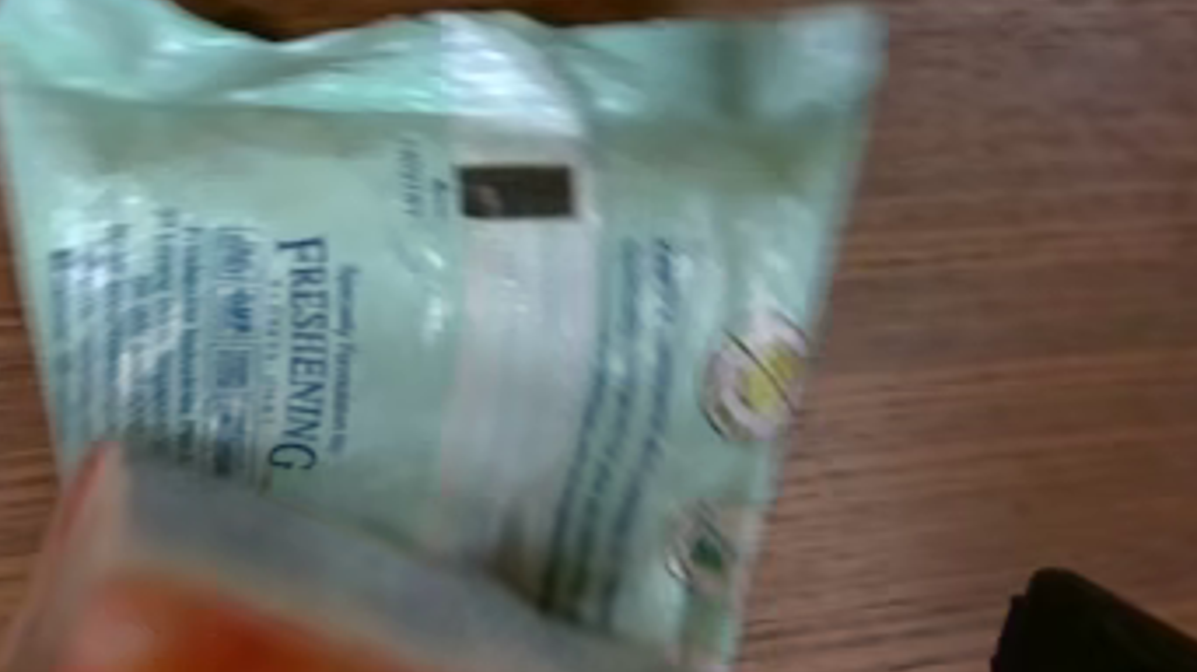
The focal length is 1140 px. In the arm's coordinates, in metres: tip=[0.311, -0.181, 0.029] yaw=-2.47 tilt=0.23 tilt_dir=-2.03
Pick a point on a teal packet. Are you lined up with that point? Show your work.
Teal packet: pixel (428, 246)
Spot straight below the gripper: (431, 635)
Error right in the image: about 0.002 m
Error up in the image: about 0.029 m
Image right, in the arm's axes = (cos(yaw), sin(yaw)) = (cos(-2.47), sin(-2.47)) = (-0.783, -0.622)
Image up, in the arm's axes = (-sin(yaw), cos(yaw)) = (0.622, -0.783)
Move = error right * image right + error up * image up = 0.002 * (-0.783, -0.622) + 0.029 * (0.622, -0.783) = (0.016, -0.024) m
Target = tip + move = (0.311, -0.181) + (0.016, -0.024) = (0.327, -0.205) m
Length of the move = sqrt(0.016^2 + (-0.024)^2) = 0.029 m
Lined up (within 0.02 m)? 0.029 >= 0.02, so no
